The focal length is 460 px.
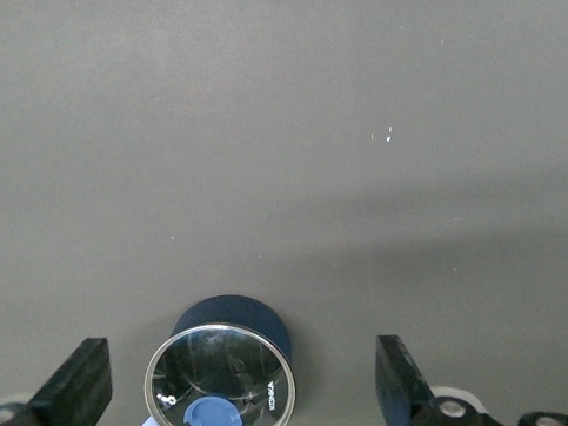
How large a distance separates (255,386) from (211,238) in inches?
7.03

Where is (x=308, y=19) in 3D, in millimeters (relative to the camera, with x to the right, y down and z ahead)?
(27, -211, 489)

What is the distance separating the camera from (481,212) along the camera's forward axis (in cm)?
54.4

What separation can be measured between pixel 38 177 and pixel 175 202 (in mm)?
170

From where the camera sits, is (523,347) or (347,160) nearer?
(347,160)

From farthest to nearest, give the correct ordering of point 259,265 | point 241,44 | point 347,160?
point 259,265 → point 347,160 → point 241,44

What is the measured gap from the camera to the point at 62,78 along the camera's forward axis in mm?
508

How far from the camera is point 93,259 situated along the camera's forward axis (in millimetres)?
567

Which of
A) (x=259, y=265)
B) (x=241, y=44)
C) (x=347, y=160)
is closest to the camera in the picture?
(x=241, y=44)

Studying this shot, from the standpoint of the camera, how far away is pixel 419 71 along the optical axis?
502 mm

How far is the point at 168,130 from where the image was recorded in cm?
52.3

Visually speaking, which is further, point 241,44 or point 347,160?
point 347,160

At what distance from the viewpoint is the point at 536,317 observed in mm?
579

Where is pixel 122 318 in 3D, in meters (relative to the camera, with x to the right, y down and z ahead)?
(-0.208, 0.135, 0.588)

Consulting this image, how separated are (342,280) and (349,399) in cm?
16.9

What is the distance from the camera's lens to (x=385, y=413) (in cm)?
14.3

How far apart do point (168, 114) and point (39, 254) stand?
0.246 metres

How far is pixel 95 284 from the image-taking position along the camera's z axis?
576mm

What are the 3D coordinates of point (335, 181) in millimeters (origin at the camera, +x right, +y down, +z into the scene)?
(60, -37, 537)

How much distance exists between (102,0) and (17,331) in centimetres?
43.3

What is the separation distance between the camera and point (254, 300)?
577 mm

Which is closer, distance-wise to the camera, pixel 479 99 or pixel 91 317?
pixel 479 99

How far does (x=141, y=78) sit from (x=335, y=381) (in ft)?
1.475
